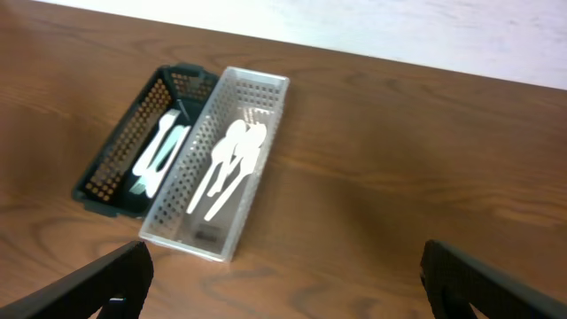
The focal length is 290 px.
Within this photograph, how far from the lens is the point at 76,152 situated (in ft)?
1.86

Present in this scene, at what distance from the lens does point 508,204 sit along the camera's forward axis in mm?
491

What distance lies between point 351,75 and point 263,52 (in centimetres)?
22.1

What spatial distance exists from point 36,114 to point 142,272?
0.73 m

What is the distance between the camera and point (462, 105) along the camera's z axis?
1.997 feet

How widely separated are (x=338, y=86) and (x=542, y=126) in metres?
0.42

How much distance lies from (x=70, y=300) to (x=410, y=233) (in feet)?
1.61

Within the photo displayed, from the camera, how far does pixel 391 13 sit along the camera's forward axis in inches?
23.95

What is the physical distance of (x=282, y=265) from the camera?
44.8 centimetres

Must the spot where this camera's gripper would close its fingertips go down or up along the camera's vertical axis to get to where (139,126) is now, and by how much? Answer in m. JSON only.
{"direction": "up", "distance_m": 0.094}

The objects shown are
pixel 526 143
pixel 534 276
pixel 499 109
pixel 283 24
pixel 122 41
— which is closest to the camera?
pixel 534 276

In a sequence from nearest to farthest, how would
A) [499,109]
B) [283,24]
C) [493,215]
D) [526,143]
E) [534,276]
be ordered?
1. [534,276]
2. [493,215]
3. [526,143]
4. [499,109]
5. [283,24]

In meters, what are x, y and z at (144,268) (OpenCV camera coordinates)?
(-0.045, 0.037, 0.095)

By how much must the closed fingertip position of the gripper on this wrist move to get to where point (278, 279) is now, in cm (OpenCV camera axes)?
(-0.3, 15.0, 34.3)

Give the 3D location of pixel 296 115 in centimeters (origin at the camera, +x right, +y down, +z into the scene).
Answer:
(3.2, -8.9, 60.3)

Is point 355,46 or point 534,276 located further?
point 355,46

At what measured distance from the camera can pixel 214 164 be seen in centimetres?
53.9

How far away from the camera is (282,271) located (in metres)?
0.44

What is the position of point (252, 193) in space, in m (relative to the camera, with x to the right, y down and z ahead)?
(-0.047, 0.057, 0.466)

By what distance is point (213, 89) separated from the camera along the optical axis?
1.832 feet

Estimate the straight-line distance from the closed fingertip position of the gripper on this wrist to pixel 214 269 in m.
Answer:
0.39

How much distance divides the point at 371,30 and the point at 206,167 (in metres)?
0.48

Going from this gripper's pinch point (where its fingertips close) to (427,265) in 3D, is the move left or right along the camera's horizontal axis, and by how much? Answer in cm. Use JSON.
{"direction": "right", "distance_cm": 4.8}

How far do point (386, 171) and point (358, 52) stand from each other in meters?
0.33

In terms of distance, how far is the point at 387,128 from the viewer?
58.0 cm

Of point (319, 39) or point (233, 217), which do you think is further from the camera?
point (319, 39)

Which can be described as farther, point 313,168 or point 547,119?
point 547,119
